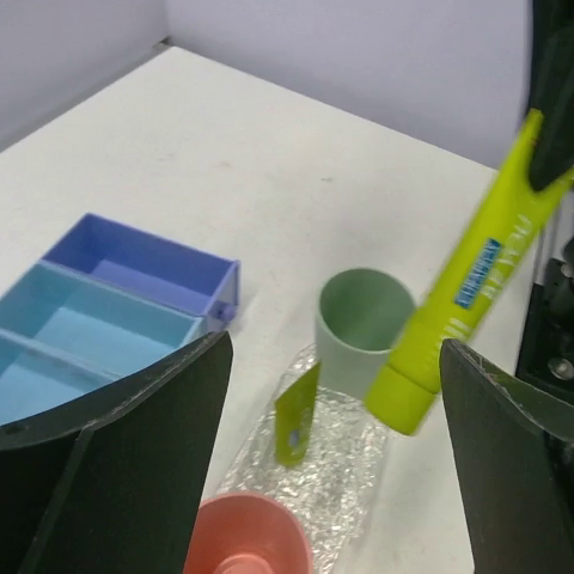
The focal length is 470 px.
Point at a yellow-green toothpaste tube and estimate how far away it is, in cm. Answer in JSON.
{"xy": [512, 214], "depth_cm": 20.4}
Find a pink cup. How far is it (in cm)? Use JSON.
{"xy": [246, 532], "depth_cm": 32.6}
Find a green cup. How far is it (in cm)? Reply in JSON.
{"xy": [366, 307], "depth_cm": 44.3}
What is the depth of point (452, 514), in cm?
43.0
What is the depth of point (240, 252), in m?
0.571
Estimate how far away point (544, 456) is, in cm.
6.8
